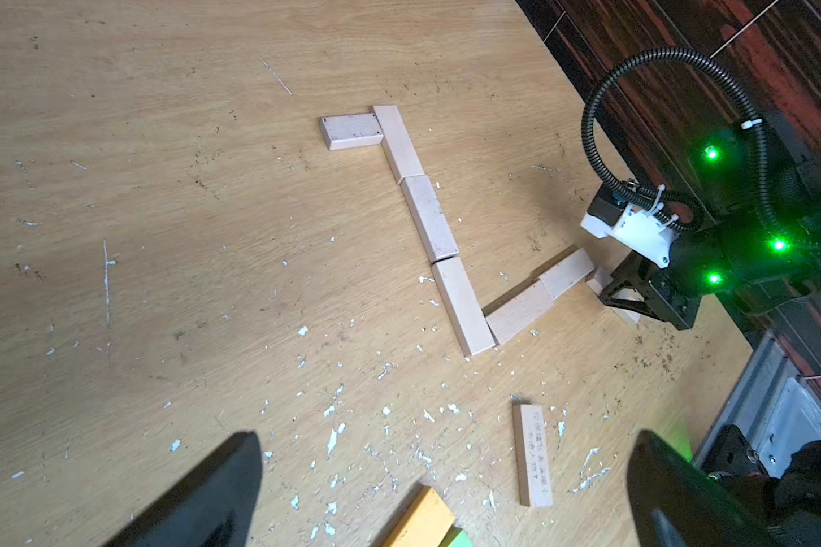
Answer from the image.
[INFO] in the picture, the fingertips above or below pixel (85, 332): below
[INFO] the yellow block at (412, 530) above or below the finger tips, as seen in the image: below
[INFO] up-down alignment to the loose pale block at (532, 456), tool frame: 225 millimetres down
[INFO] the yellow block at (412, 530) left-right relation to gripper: left
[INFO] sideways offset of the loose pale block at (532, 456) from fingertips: 85 millimetres to the right
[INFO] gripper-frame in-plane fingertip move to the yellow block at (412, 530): 17 millimetres to the left, 211 millimetres down
